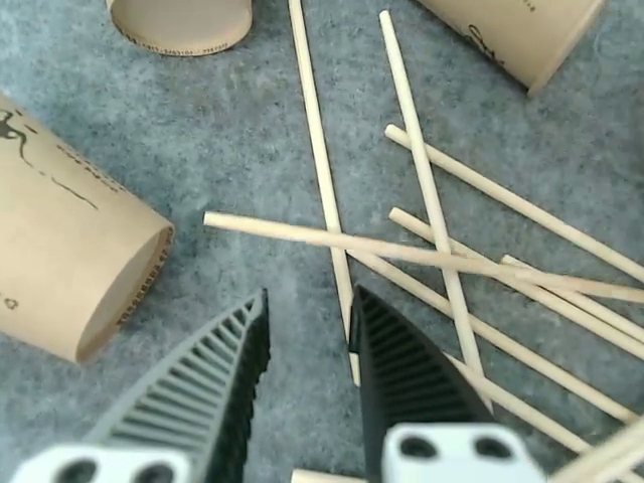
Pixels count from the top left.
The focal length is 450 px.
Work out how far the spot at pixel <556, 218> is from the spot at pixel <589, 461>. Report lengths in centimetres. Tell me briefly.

Estimated: 9.2 centimeters.

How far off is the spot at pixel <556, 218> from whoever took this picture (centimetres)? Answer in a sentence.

It's roughly 18.9 centimeters from the lens.

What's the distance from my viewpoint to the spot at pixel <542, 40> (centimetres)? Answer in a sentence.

Its depth is about 16.2 centimeters.

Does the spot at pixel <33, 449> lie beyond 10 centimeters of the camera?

yes

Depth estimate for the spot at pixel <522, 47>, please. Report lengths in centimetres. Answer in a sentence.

It's roughly 17.0 centimeters from the lens.

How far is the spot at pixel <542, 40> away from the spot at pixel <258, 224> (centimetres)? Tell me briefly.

~12.5 centimeters

